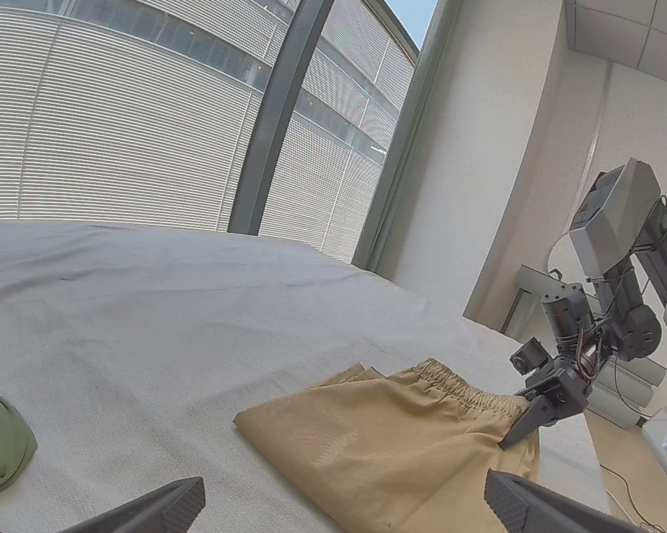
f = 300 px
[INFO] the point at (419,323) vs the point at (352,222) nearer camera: The point at (419,323).
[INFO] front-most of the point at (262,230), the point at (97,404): The point at (97,404).
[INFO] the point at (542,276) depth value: 6.5 feet.
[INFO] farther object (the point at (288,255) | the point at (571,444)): The point at (288,255).
